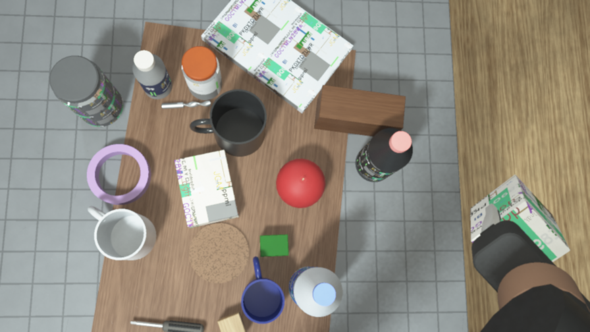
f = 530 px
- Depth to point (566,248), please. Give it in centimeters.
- 54.7 centimetres.
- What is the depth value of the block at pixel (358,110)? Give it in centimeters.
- 88.9 centimetres.
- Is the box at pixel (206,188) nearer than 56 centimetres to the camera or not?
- No.
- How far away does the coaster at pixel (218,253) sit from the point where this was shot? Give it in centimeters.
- 90.7 centimetres.
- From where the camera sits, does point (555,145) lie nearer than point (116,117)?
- No.
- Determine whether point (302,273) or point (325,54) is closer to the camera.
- Point (302,273).
